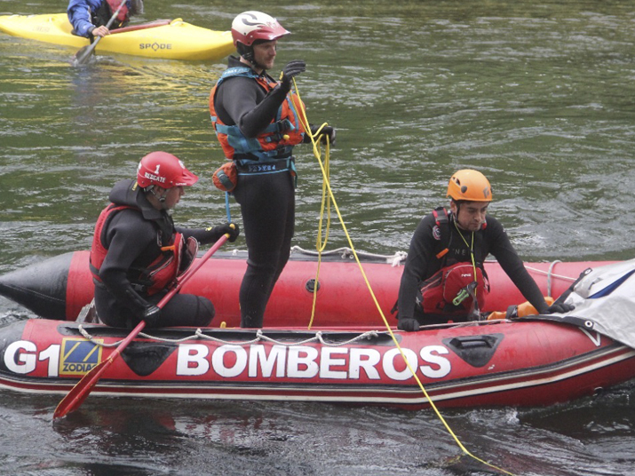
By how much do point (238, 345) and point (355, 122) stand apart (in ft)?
37.6

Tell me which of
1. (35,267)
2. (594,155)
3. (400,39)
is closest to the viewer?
(35,267)

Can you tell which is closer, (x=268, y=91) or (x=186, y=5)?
(x=268, y=91)

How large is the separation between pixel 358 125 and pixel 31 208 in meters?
5.88

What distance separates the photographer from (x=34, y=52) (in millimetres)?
27235

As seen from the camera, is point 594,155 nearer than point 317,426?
No

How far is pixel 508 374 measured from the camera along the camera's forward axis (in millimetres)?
9731

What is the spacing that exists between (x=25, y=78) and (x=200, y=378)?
49.8 ft

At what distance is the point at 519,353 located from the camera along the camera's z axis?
31.9ft

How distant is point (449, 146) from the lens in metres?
19.8

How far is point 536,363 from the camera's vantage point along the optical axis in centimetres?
969

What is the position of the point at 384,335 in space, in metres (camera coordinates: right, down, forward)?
(0.36, 0.52, 10.05)

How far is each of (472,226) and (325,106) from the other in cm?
1275

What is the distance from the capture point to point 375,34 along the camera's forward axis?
30034 mm

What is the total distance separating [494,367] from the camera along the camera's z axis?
9733 millimetres

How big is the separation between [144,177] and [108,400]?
1551 millimetres

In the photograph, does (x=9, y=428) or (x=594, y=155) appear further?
(x=594, y=155)

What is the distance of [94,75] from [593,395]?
51.5 ft

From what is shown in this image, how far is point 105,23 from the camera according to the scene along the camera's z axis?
2674 centimetres

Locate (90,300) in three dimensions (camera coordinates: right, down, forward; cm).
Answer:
(-140, 39, 1160)

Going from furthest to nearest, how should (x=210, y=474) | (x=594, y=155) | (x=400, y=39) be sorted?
(x=400, y=39) → (x=594, y=155) → (x=210, y=474)

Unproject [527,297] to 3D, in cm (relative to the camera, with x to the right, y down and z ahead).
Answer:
(113, 32, 1015)

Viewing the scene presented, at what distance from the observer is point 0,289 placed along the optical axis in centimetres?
1158
